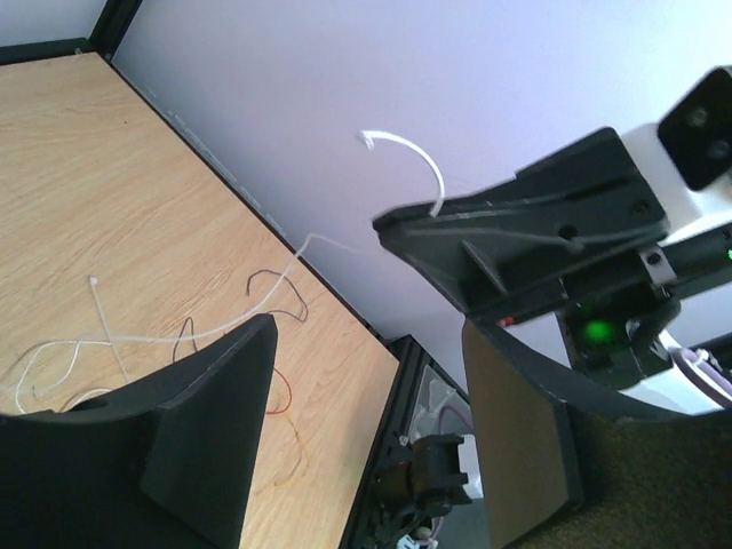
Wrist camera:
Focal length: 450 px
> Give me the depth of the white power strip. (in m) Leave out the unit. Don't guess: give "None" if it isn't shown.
None
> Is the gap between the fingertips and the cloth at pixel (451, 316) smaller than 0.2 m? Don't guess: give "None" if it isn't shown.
None
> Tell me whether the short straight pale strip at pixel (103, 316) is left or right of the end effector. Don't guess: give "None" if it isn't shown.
left
